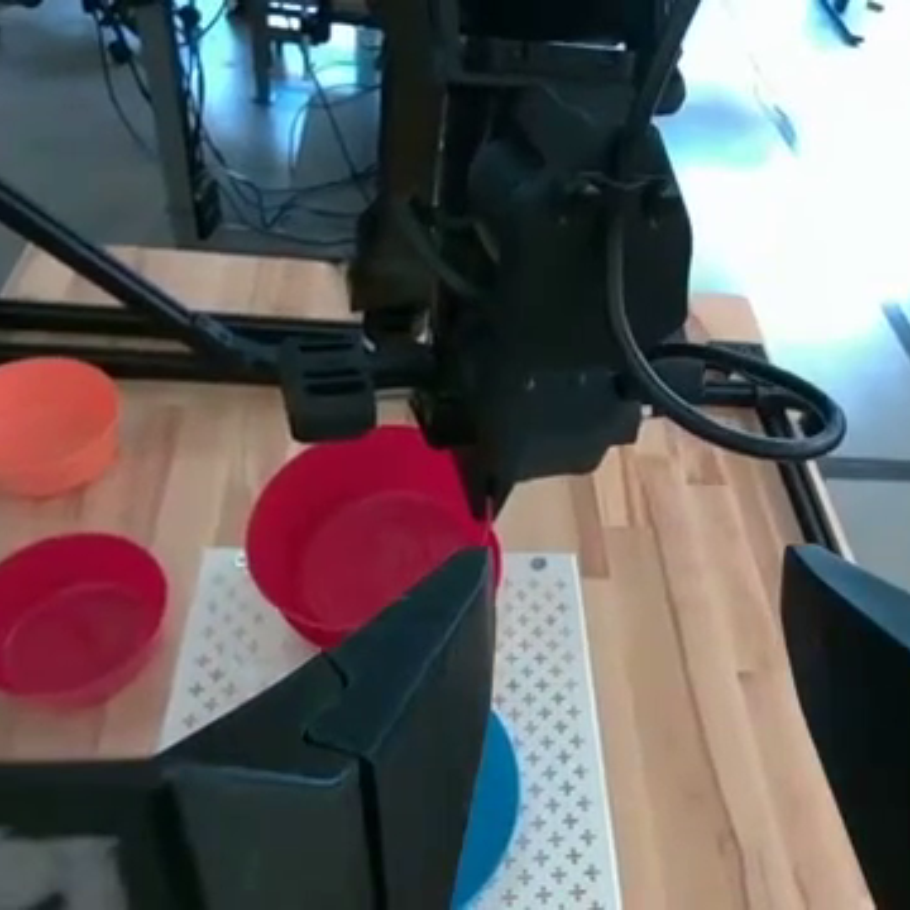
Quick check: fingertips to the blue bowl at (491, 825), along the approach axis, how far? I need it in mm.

184

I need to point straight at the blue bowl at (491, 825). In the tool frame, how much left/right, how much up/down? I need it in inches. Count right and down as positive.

[-2.0, 8.9]

